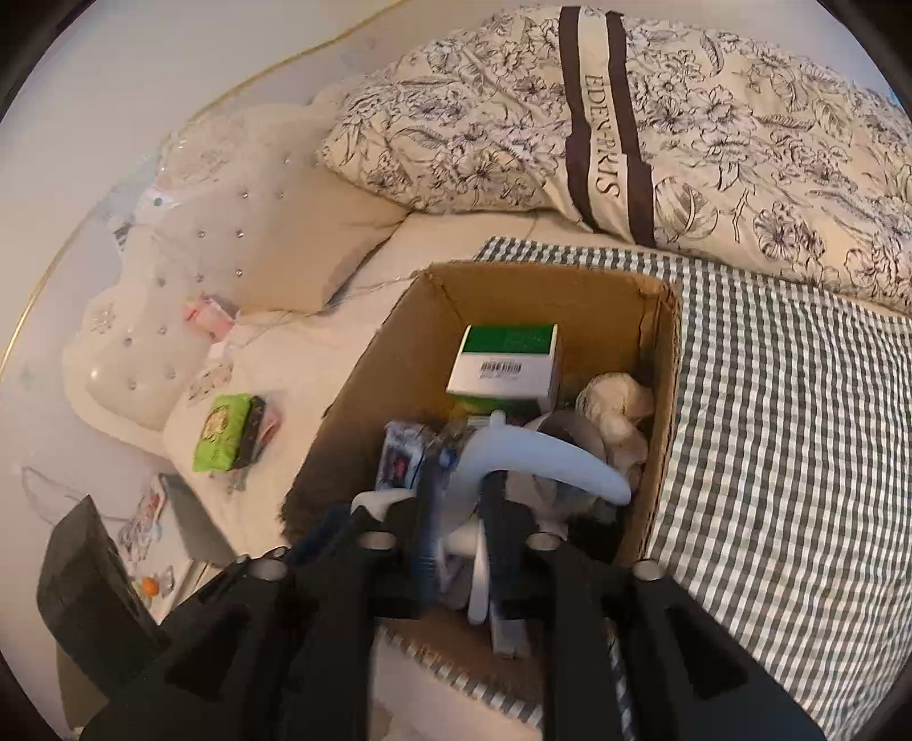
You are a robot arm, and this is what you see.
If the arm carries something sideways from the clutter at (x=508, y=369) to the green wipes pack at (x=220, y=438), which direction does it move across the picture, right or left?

Left.

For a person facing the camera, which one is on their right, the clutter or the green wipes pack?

The green wipes pack.

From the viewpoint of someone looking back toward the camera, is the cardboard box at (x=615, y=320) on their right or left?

Left.

